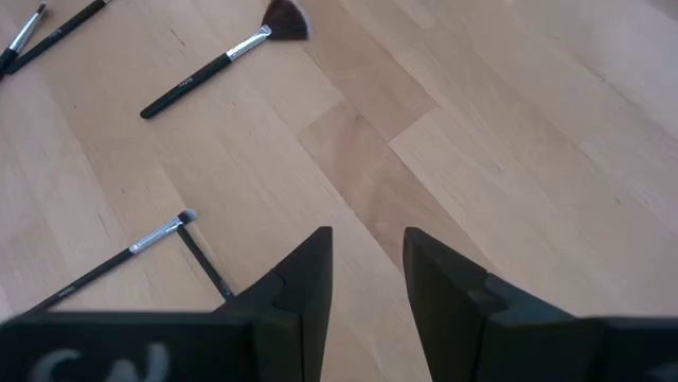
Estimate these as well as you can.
left or right to line up w/ the slim black makeup brush at column 32, row 24?
My answer: left.
The thin brush at column 186, row 216 within 9.4 cm of the fingers' ends? Write 1 for yes and 0 for no.
0
what depth is the slim black makeup brush at column 32, row 24 at
Round it.
Roughly 31 cm.
